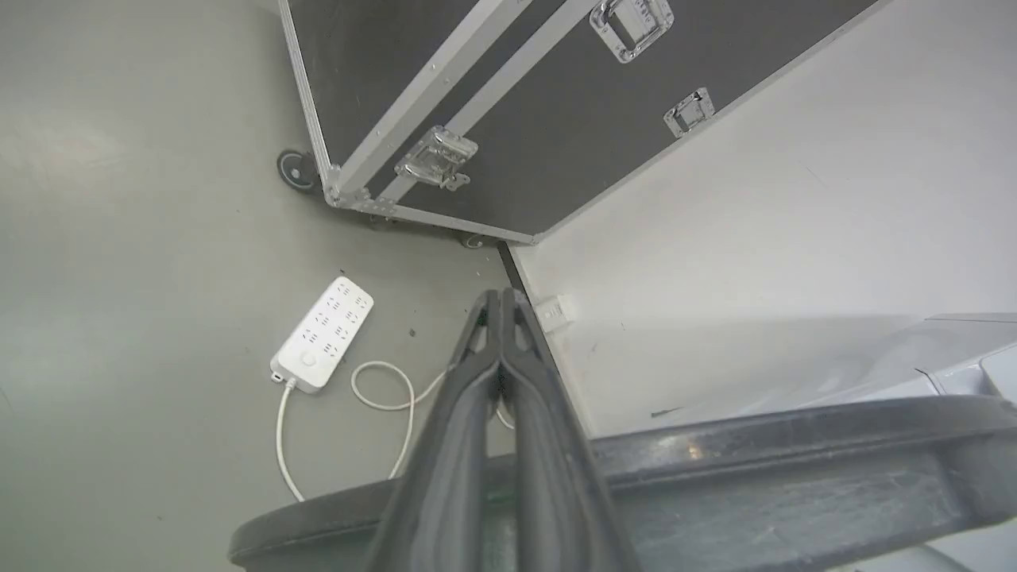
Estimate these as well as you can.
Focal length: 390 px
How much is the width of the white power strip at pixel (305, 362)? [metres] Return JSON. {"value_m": 0.099}
